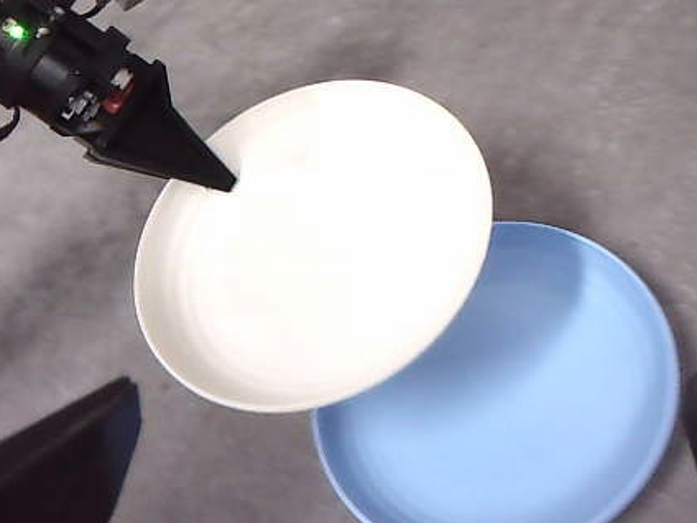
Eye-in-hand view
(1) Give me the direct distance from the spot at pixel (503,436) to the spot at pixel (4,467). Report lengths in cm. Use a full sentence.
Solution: From the spot at pixel (503,436) to the spot at pixel (4,467) it is 33.5 cm.
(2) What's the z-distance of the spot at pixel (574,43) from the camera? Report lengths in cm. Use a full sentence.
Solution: In this image, the depth of the spot at pixel (574,43) is roughly 54.2 cm.
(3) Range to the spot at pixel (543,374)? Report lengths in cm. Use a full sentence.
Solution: The camera's distance to the spot at pixel (543,374) comes out to 41.1 cm.
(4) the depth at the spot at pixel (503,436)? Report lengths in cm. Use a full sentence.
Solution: The camera is separated from the spot at pixel (503,436) by 39.9 cm.
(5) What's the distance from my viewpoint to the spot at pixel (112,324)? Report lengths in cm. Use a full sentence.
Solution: Measured from the camera, the spot at pixel (112,324) is 54.8 cm away.
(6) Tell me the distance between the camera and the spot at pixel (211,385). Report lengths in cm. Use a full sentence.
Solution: The distance from the camera to the spot at pixel (211,385) is 37.3 cm.
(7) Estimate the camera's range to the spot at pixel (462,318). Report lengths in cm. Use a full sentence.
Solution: The depth at the spot at pixel (462,318) is 44.7 cm.
